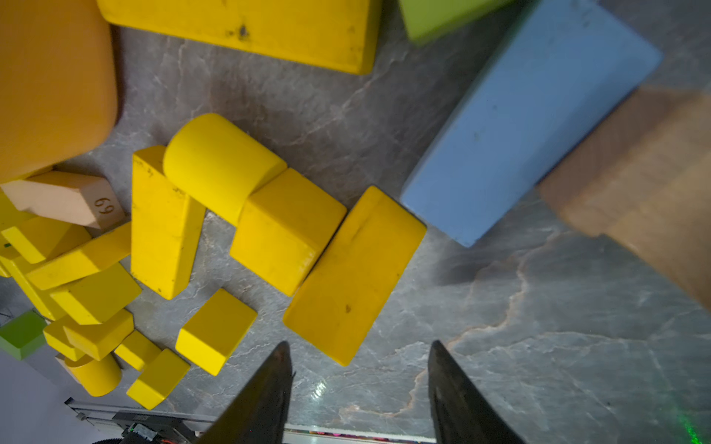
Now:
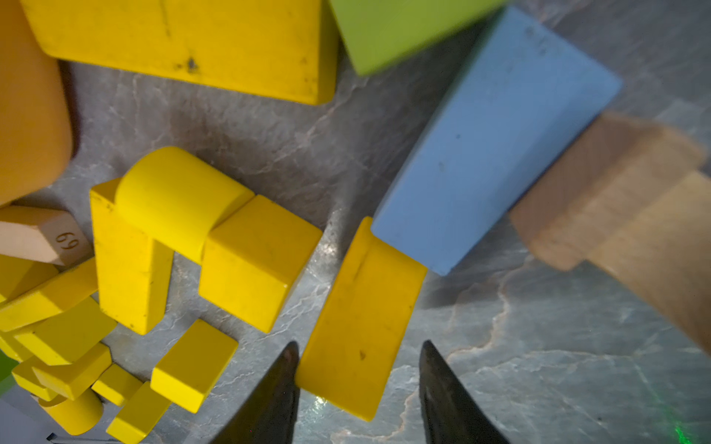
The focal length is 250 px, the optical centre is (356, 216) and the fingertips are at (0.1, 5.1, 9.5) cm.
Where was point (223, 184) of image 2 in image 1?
[261, 152]
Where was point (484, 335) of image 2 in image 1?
[499, 314]
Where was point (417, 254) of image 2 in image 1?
[444, 225]
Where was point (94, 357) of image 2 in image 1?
[119, 322]
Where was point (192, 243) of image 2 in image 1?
[232, 205]
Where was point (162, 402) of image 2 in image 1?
[181, 367]
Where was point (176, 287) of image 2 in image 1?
[201, 256]
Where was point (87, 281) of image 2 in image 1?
[121, 244]
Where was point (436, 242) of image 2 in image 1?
[463, 213]
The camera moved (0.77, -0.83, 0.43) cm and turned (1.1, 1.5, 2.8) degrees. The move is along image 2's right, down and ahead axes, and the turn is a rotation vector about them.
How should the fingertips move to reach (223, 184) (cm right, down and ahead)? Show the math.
Match in image 1: (261, 152)
Lens distortion: small
With the camera's turn undone = (261, 152) rotated by (-1.1, -1.5, -2.8) degrees = (251, 161)
Disparity in x = 251 - 223 = 28 px
Pixels from centre = 251 - 356 = -105 px
Depth = (focal length * move right - pixels from centre * move ahead) / disparity = (250 * 0.77 - (-105) * 0.43) / 28 = (192.5 - (-45.15)) / 28 = 237.65 / 28 = 8.5 cm
Right of the camera = (x - centre x) * depth / focal length = (223 - 356) * 8.5 / 250 = -4.5 cm
Down from the camera = (y - centre y) * depth / focal length = (184 - 216) * 8.5 / 250 = -1.1 cm
From the fingertips = (right, down, depth) - fingertips = (-4.5, -1.1, 8.5) - (0.1, 5.1, 9.5) = (-4.6, -6.2, -1.0) cm
Would the fingertips close on that exact spot? no
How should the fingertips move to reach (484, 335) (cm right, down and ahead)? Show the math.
Match in image 1: (499, 314)
Lens distortion: small
With the camera's turn undone = (499, 314) rotated by (-1.1, -1.5, -2.8) degrees = (496, 311)
Disparity in y = 311 - 335 = -24 px
Pixels from centre = 311 - 216 = 95 px
Depth = (focal length * move down - pixels from centre * move ahead) / disparity = (250 * (-0.83) - 95 * 0.43) / (-24) = (-207.5 - 40.85) / (-24) = -248.35 / (-24) = 10.3 cm
Right of the camera ~ 5.2 cm
Down from the camera ~ 4.7 cm
From the fingertips = (right, down, depth) - fingertips = (5.2, 4.7, 10.3) - (0.1, 5.1, 9.5) = (5.1, -0.4, 0.8) cm
Would the fingertips close on that exact spot? no
